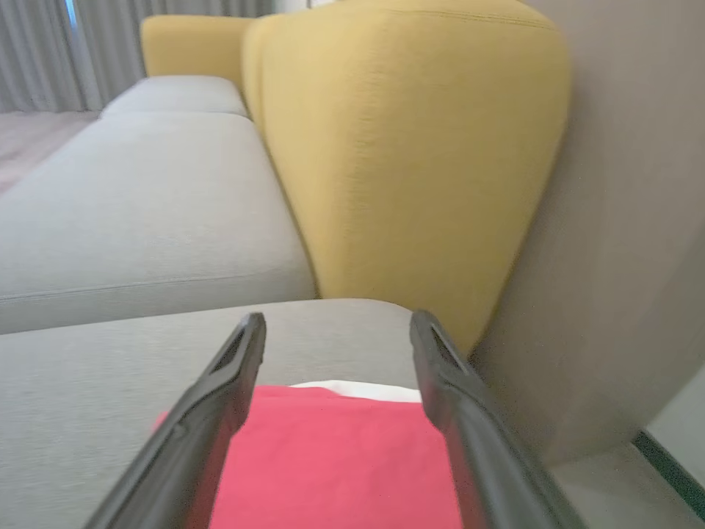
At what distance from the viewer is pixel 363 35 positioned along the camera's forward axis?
41.3cm

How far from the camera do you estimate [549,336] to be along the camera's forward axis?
554mm

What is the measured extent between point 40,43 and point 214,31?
1580 mm

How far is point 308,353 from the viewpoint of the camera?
13.32 inches

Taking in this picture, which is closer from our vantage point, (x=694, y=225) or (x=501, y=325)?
(x=694, y=225)

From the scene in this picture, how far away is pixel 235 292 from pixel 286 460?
0.33 meters

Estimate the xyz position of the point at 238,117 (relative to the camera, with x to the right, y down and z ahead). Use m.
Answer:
(-0.398, -0.508, 1.275)

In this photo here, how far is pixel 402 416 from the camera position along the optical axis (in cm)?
22.8

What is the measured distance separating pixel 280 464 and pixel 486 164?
1.320 feet

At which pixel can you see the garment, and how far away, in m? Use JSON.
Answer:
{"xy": [338, 463], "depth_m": 0.202}

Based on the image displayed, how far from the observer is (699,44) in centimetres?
35.6

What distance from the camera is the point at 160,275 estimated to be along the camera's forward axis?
0.47m

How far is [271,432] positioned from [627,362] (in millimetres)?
494

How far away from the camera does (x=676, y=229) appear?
388 mm

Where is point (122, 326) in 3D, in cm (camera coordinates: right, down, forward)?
(-23.9, 6.4, 35.7)

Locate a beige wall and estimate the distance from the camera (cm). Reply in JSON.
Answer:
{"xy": [654, 184], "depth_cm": 40.5}

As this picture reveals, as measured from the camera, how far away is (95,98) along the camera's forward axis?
2858mm

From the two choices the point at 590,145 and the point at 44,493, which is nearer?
the point at 44,493
